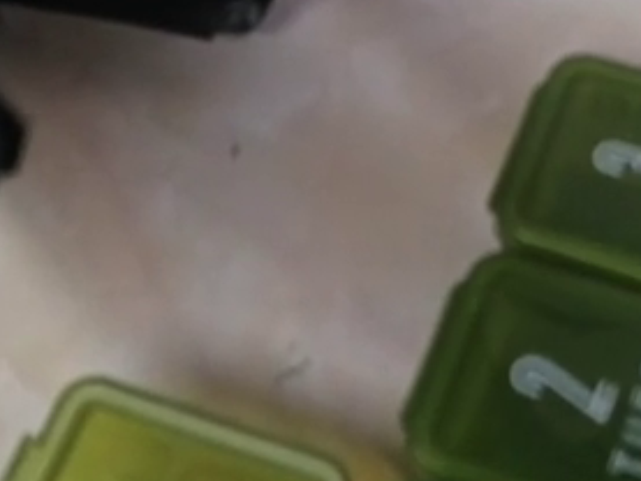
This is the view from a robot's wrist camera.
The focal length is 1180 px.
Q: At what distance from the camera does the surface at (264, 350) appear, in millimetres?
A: Maybe 164 millimetres.
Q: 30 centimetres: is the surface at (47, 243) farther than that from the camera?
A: No
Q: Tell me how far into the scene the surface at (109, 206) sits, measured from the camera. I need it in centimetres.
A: Roughly 17.8 centimetres from the viewpoint.
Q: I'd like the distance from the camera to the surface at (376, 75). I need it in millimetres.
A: Maybe 180 millimetres.
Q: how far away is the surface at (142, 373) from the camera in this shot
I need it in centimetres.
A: That's 16.6 centimetres.
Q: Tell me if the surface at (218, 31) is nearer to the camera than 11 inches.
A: Yes
